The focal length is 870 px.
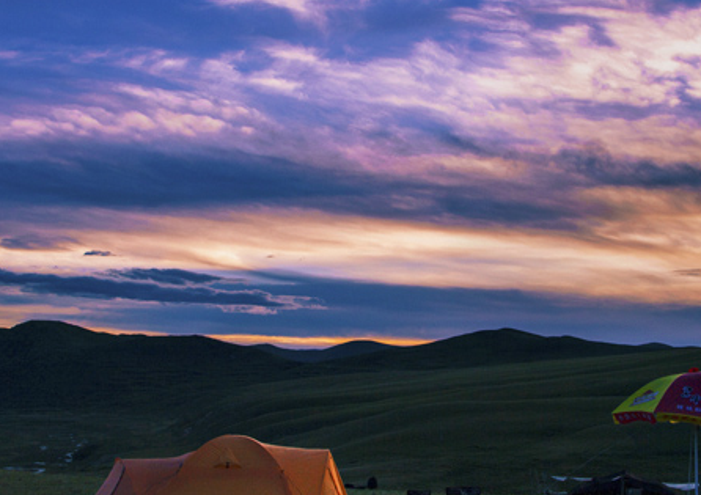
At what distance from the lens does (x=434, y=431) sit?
52.6 metres

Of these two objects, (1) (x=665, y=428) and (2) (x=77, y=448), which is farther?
(2) (x=77, y=448)

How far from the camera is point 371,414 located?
67793mm

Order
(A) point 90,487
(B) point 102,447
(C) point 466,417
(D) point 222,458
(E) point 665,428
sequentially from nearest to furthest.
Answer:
(D) point 222,458, (A) point 90,487, (E) point 665,428, (C) point 466,417, (B) point 102,447

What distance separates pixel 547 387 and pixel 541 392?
2.37 meters

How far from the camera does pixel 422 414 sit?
59.2m

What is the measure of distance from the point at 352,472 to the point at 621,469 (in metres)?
13.0

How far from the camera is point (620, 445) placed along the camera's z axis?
43.6 meters

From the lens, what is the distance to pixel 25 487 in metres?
34.1

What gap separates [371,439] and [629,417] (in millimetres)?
37754

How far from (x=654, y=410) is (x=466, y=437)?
3551 cm

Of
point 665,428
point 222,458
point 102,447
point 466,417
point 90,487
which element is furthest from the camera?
point 102,447

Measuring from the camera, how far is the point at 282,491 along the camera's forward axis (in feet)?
63.4

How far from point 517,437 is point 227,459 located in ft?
109

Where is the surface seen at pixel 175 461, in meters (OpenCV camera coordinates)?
(-4.13, 5.07, 20.71)

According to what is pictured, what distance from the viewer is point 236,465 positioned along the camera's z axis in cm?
1959

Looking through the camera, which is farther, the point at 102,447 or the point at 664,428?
the point at 102,447

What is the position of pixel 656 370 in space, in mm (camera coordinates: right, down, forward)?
(26851, 10785, 75186)

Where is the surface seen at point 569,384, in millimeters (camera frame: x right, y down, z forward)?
(18448, 11519, 72285)

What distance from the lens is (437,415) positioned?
5817cm

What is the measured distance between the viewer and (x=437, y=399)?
231 feet

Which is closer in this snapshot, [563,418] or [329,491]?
[329,491]

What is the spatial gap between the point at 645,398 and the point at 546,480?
24.8 meters
